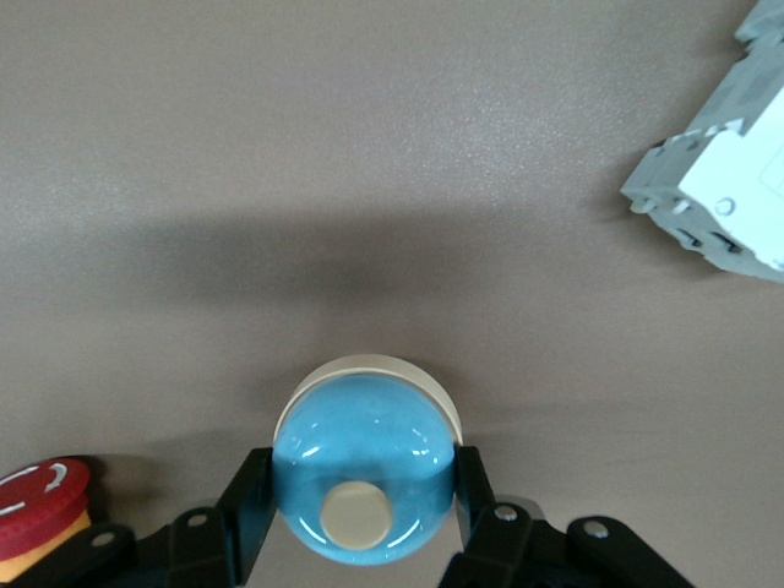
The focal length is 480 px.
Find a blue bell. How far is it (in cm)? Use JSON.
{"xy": [364, 473], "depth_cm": 12.8}
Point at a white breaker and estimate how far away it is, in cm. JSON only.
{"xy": [722, 184], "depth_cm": 10.8}
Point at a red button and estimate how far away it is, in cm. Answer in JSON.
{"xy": [37, 496], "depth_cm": 15.3}
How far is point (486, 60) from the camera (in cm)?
13.9
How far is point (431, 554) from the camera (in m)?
0.172
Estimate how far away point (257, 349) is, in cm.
16.1
